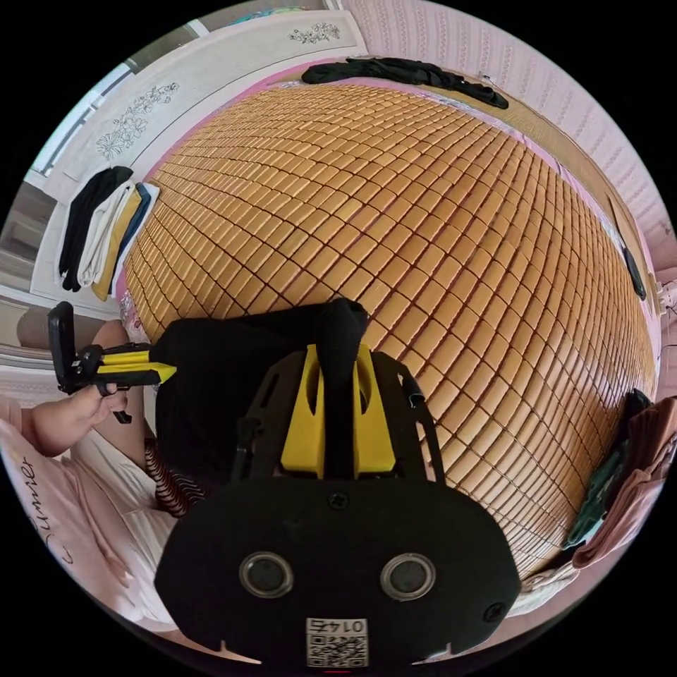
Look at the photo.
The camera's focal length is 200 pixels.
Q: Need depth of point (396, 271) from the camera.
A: 188 mm
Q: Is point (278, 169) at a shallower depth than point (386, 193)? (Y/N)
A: N
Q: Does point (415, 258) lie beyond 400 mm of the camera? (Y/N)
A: N
